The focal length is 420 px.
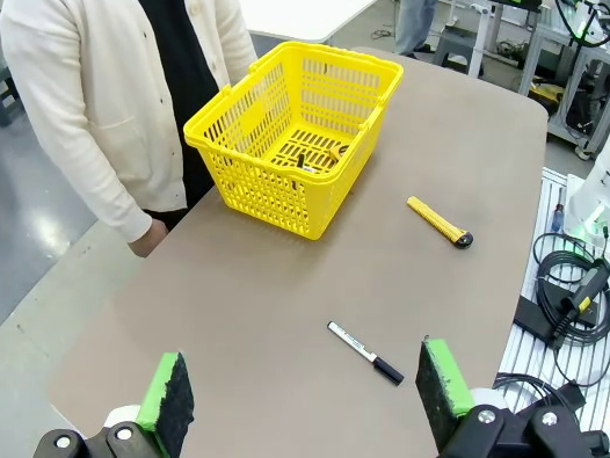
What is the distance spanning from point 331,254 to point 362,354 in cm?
18.3

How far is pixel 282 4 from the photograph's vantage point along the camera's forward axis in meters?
1.456

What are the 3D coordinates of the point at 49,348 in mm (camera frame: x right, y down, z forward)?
(-1076, 509, 1495)

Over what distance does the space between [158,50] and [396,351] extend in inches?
24.07

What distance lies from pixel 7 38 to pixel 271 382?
0.627 metres

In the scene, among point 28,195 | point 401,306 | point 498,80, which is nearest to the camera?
point 401,306

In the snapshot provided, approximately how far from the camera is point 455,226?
0.738 m

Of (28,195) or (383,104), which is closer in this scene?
(383,104)

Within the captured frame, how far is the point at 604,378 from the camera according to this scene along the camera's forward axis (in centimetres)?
66.9

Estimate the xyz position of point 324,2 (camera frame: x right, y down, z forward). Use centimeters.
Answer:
(8.1, -87.2, 146.0)

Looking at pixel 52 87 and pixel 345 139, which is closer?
pixel 52 87

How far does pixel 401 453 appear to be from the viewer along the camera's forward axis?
0.495 metres

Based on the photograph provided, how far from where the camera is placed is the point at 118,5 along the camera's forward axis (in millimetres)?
510

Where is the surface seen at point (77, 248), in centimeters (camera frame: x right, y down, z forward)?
(-110.4, 9.7, 183.1)

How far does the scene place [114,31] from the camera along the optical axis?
527mm

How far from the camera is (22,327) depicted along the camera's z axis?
5.081 ft

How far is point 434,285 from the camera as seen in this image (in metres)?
0.659

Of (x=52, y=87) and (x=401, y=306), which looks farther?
(x=401, y=306)

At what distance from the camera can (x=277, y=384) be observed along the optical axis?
1.841 feet

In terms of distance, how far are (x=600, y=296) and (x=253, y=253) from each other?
778mm

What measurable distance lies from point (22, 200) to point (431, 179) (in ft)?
7.463

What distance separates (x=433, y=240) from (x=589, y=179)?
1.705 feet

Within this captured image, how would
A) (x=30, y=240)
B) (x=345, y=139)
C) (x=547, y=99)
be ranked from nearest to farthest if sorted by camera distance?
1. (x=345, y=139)
2. (x=30, y=240)
3. (x=547, y=99)
